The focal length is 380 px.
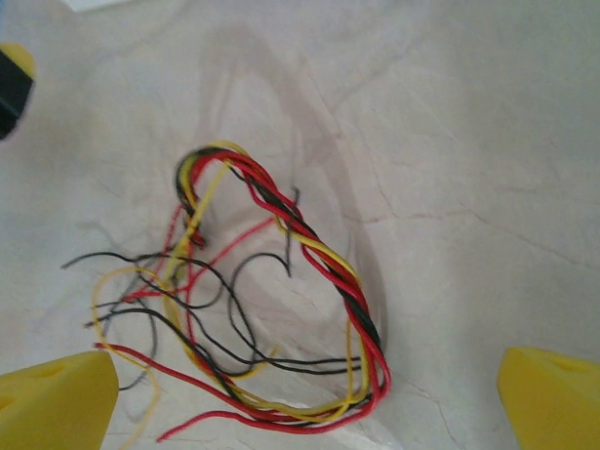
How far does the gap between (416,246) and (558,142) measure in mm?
74

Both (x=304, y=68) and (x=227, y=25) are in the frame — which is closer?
(x=304, y=68)

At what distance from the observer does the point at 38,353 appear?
364 millimetres

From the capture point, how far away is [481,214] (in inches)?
6.72

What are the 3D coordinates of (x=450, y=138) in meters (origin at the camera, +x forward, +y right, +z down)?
(0.183, 0.072, -0.042)

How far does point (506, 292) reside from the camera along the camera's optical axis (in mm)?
161

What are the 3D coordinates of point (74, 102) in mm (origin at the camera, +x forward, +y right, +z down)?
(400, -237, -129)

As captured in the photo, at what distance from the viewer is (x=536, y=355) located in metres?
0.082

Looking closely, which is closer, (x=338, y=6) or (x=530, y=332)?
(x=530, y=332)

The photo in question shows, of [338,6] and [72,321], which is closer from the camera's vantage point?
[338,6]

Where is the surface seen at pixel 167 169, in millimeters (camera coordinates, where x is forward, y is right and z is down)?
(297, -103, -43)

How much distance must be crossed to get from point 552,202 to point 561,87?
5.0 cm

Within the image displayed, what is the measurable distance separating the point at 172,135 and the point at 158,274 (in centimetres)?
10.9

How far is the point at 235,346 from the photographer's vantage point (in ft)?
0.772

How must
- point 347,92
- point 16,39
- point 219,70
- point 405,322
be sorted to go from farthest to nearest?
point 16,39 > point 219,70 > point 347,92 > point 405,322

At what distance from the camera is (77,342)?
1.085ft

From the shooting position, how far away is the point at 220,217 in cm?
25.8

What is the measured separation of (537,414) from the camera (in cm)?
8.0

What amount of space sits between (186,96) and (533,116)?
237 mm

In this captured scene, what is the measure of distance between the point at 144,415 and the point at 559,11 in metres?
0.336

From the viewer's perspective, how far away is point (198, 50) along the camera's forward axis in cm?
29.8

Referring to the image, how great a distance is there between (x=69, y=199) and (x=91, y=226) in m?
0.054

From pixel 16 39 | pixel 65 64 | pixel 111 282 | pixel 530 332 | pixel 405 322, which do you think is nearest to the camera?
pixel 530 332
